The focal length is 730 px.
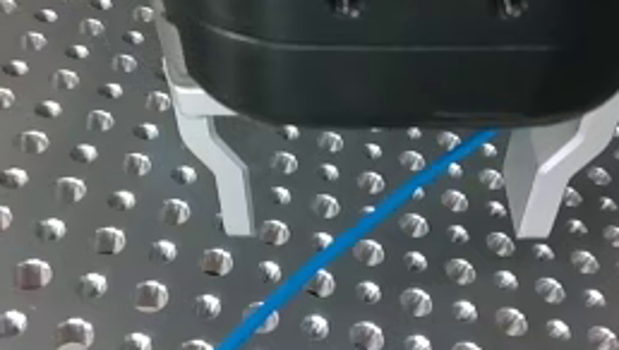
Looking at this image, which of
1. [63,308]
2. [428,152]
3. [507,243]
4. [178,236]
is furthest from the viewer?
[428,152]

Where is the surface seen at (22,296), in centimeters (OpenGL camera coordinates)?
(-6.8, -2.9, -17.6)

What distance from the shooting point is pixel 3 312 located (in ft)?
0.564

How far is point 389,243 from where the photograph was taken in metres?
0.215

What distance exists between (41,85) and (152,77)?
3.3cm

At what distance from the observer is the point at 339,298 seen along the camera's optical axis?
19.7 cm

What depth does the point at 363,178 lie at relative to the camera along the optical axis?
0.230 meters

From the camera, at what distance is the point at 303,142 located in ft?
0.770

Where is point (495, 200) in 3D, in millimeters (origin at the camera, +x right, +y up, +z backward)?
(61, -8, -238)

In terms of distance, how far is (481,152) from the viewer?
0.252 m

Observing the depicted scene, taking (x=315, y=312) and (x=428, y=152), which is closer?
(x=315, y=312)

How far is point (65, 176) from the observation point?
0.665ft

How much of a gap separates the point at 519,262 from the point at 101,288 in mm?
122

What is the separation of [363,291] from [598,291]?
0.077 metres

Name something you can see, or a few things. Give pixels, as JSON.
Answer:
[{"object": "thin blue cable", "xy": [339, 245]}]

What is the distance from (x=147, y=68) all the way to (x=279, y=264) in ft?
0.278

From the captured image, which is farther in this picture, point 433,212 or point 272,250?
point 433,212

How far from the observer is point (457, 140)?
0.831ft
